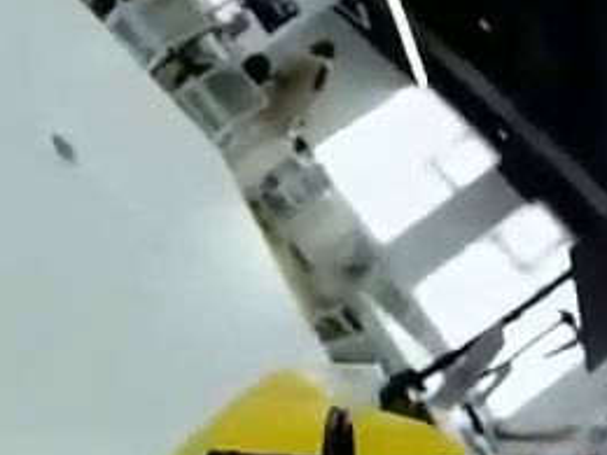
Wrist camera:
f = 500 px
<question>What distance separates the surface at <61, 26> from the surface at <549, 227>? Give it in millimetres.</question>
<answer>4959 millimetres.</answer>
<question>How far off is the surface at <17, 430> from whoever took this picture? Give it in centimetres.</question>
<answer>24.0 centimetres.</answer>
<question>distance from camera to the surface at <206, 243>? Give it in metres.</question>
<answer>0.786 metres.</answer>
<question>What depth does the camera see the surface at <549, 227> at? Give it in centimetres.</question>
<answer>467.9 centimetres.</answer>
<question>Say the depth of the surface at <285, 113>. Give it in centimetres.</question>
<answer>371.4 centimetres.</answer>
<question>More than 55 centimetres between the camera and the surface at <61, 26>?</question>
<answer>Yes.</answer>
